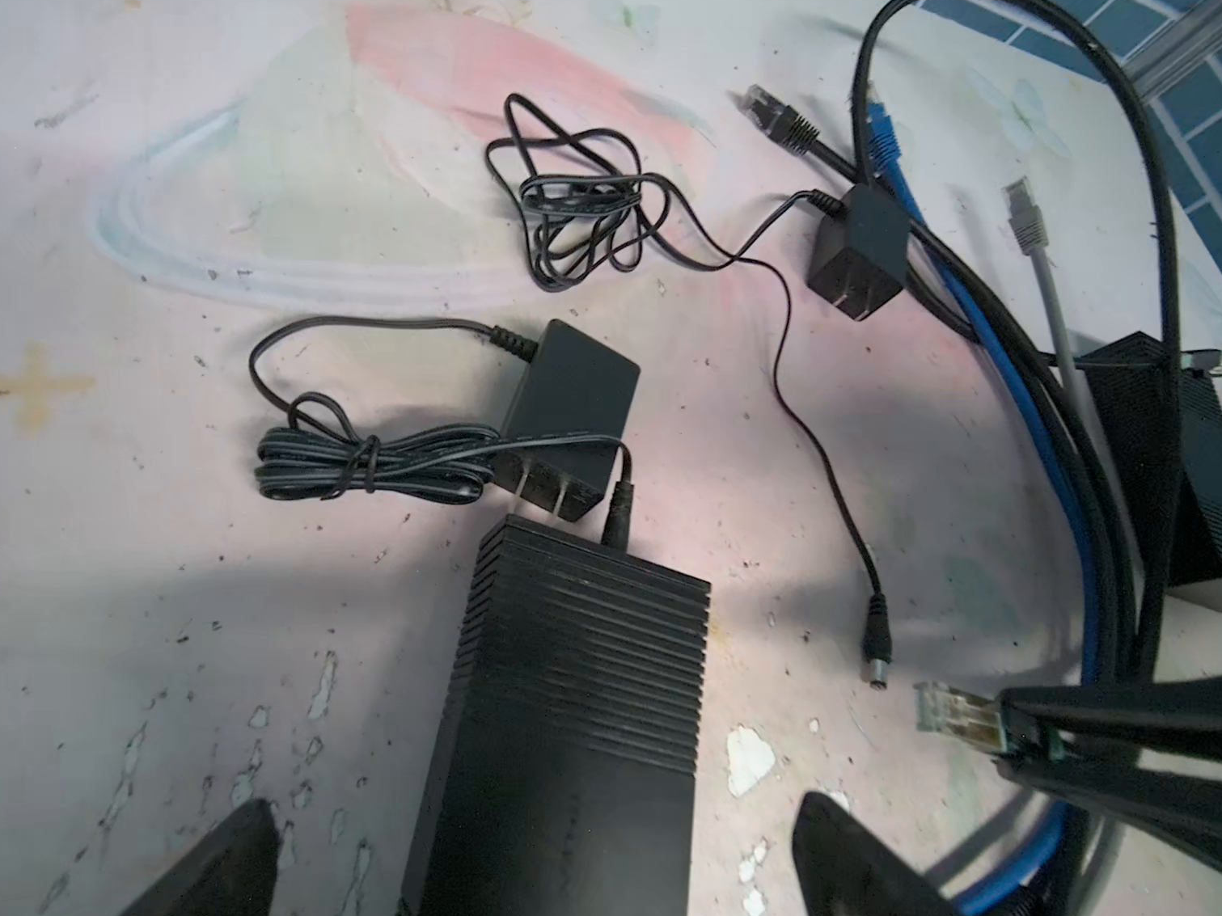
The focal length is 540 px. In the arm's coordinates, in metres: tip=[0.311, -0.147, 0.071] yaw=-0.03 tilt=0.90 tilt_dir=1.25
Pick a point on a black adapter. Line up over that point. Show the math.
Black adapter: pixel (856, 276)
Where the gripper would land: (474, 803)
Gap right in the image: about 0.178 m
Gap up in the image: about 0.201 m
Image right, in the arm's axes = (cos(yaw), sin(yaw)) = (cos(-0.03), sin(-0.03)) = (1.000, -0.030)
Image up, in the arm's axes = (-sin(yaw), cos(yaw)) = (0.030, 1.000)
Move = gap right * image right + gap up * image up = 0.178 * (1.000, -0.030) + 0.201 * (0.030, 1.000) = (0.184, 0.196) m
Goal = tip + move = (0.311, -0.147) + (0.184, 0.196) = (0.495, 0.049) m
Length of the move = sqrt(0.184^2 + 0.196^2) = 0.269 m
Lined up to begin with (within 0.02 m)? 0.269 >= 0.02, so no
